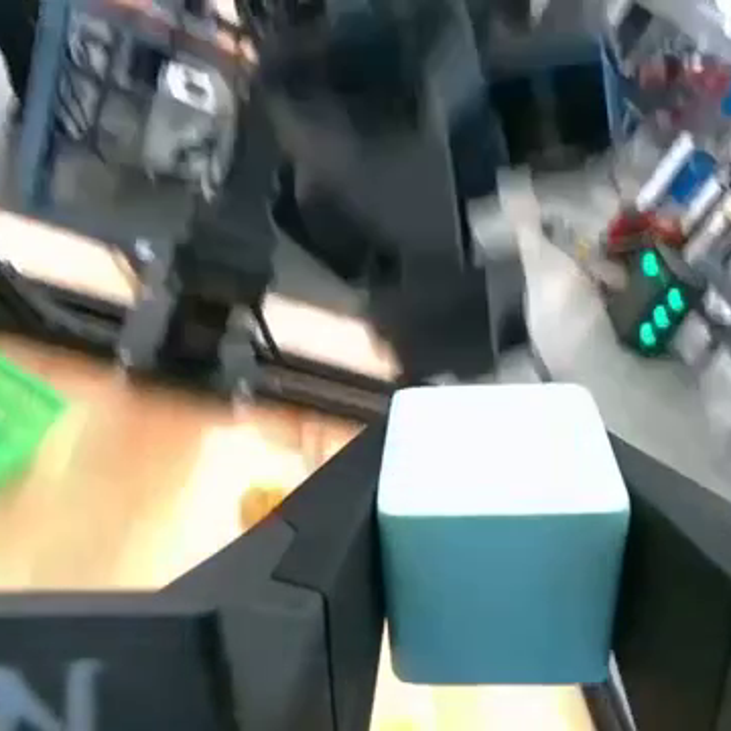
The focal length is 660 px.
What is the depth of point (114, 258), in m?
0.69
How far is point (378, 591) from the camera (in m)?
0.09
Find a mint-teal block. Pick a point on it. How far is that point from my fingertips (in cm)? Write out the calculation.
Where the fingertips would meet: pixel (473, 471), depth ≈ 10.9 cm
Mint-teal block: pixel (498, 528), depth ≈ 7.9 cm
Ahead = object depth − fingertip depth = 7.9 − 10.9 = -3.0 cm
Right of the fingertips ≈ 0.0 cm
Down from the fingertips ≈ 0.2 cm
Total distance = √(ahead² + right² + down²) = √((-3.0)² + 0.0² + 0.2²) = 3.0 cm
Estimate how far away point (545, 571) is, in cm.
8.1
